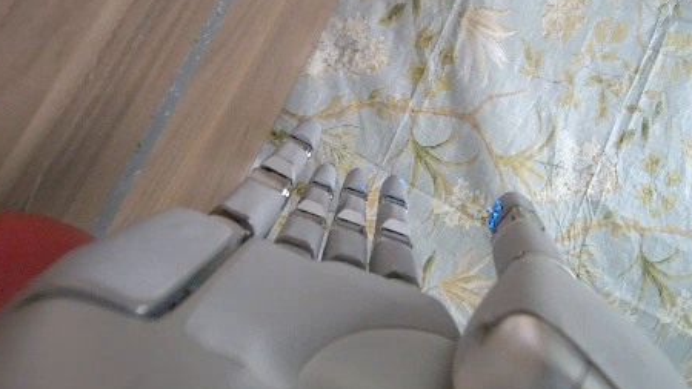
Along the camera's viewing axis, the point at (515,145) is 522 mm out.
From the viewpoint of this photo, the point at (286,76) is 471 mm away.
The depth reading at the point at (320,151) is 530 mm.
